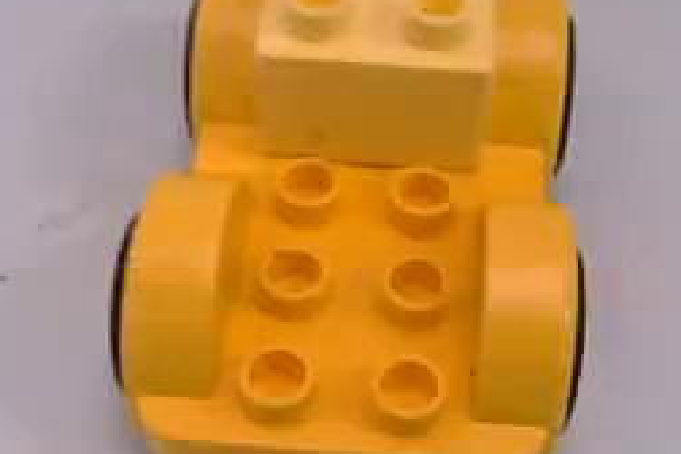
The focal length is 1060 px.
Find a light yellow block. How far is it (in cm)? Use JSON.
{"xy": [376, 17], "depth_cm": 14.2}
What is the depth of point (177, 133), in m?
0.184
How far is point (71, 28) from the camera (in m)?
0.198
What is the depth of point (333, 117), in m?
0.144
